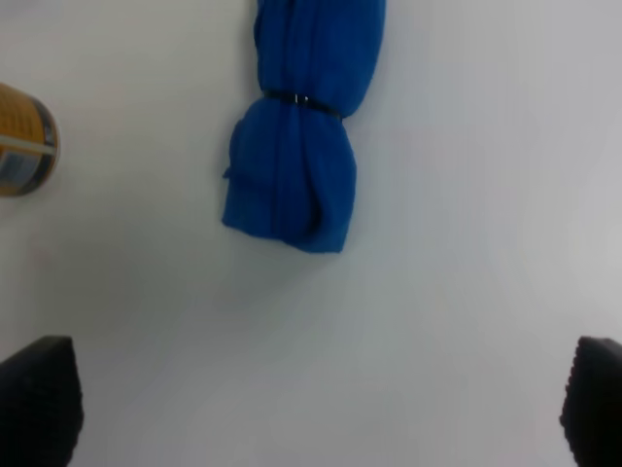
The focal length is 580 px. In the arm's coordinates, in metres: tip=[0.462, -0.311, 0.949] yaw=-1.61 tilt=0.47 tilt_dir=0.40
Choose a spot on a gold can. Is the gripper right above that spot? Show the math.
Gold can: at (29, 131)
Spot straight below the gripper: (398, 302)
Gap right in the picture ≈ -0.201 m
Gap up in the picture ≈ 0.097 m
Picture right, in the arm's axes = (cos(yaw), sin(yaw)) = (cos(-1.61), sin(-1.61)) = (-0.039, -0.999)
Picture up, in the arm's axes = (-sin(yaw), cos(yaw)) = (0.999, -0.039)
Move = gap right × picture right + gap up × picture up = -0.201 × (-0.039, -0.999) + 0.097 × (0.999, -0.039) = (0.105, 0.197) m
Goal = tip + move = (0.462, -0.311) + (0.105, 0.197) = (0.567, -0.114) m
Distance to move = √(0.105² + 0.197²) = 0.223 m
Lined up (within 0.02 m)? 0.223 ≥ 0.02, so no
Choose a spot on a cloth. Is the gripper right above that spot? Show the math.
Cloth: at (290, 174)
Spot straight below the gripper: (398, 302)
Gap right in the picture ≈ -0.049 m
Gap up in the picture ≈ 0.067 m
Picture right, in the arm's axes = (cos(yaw), sin(yaw)) = (cos(-1.61), sin(-1.61)) = (-0.039, -0.999)
Picture up, in the arm's axes = (-sin(yaw), cos(yaw)) = (0.999, -0.039)
Move = gap right × picture right + gap up × picture up = -0.049 × (-0.039, -0.999) + 0.067 × (0.999, -0.039) = (0.069, 0.046) m
Goal = tip + move = (0.462, -0.311) + (0.069, 0.046) = (0.531, -0.265) m
Distance to move = √(0.069² + 0.046²) = 0.083 m
Lined up (within 0.02 m)? 0.083 ≥ 0.02, so no
